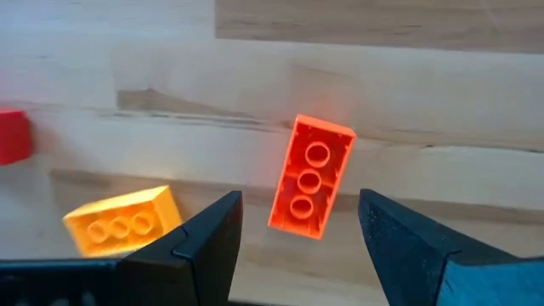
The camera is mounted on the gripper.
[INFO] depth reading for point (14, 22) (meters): 0.168
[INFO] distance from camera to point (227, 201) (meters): 0.094
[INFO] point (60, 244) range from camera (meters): 0.212
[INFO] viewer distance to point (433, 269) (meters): 0.063
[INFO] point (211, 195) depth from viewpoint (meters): 0.186
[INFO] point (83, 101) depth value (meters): 0.177
